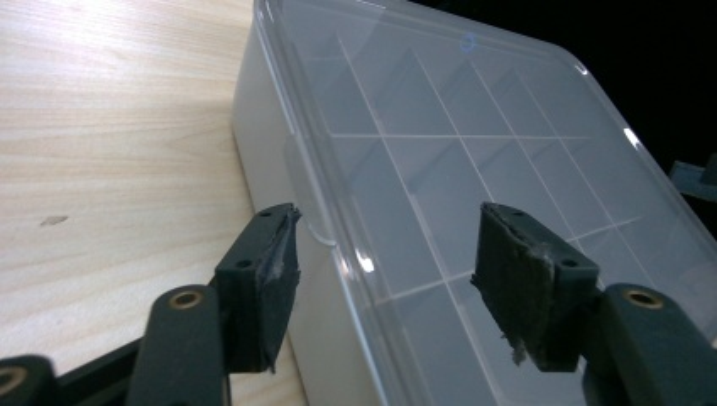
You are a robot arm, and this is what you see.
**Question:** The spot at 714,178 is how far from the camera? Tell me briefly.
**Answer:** About 28.8 cm.

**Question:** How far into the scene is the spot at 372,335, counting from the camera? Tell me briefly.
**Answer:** It's about 11.0 cm away.

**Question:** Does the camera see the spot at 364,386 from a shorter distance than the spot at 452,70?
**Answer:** yes

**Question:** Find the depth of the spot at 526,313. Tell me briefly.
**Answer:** Somewhere near 7.8 cm.

